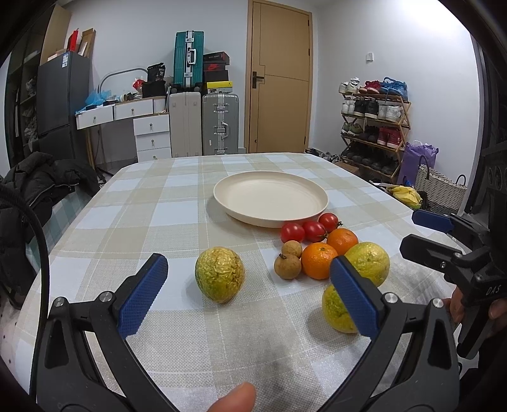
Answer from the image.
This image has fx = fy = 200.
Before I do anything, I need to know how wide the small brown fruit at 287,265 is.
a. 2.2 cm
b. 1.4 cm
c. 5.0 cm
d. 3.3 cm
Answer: d. 3.3 cm
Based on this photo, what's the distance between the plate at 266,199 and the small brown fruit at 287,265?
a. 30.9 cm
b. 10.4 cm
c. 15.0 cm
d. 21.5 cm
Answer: d. 21.5 cm
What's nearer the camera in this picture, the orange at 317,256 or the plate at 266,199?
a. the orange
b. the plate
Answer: a. the orange
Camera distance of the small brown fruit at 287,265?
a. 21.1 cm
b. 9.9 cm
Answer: a. 21.1 cm
